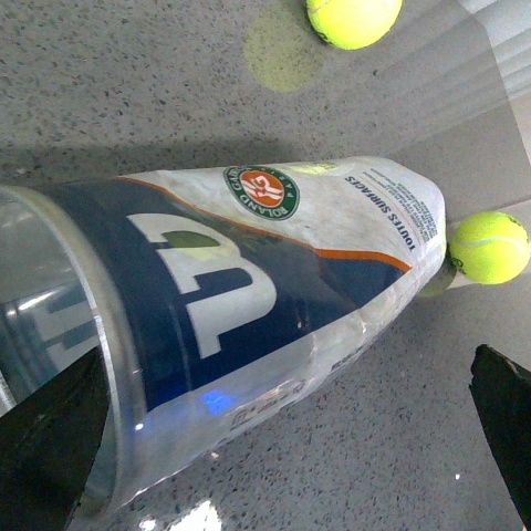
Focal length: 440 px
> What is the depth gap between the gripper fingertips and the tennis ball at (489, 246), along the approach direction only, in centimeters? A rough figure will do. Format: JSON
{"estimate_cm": 27}
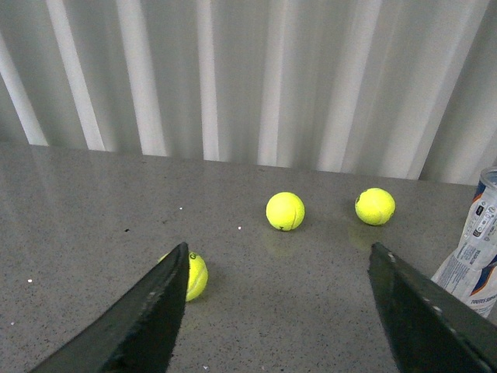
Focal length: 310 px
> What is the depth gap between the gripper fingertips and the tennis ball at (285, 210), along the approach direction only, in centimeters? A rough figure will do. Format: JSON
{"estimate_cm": 36}
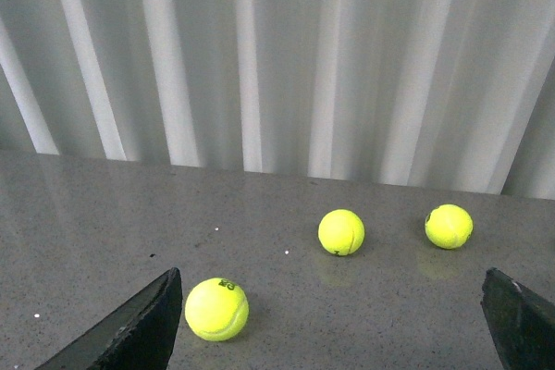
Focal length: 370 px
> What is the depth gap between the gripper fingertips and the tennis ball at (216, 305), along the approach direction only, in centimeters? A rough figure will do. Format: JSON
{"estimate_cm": 20}
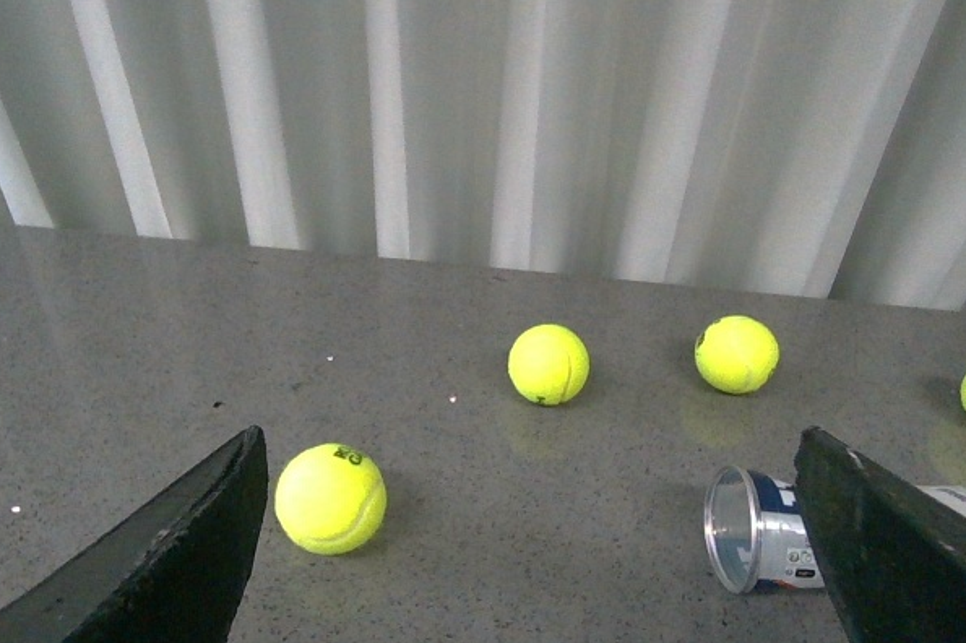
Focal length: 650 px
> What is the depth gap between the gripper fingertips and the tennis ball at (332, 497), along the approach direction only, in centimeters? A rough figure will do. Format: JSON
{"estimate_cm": 20}
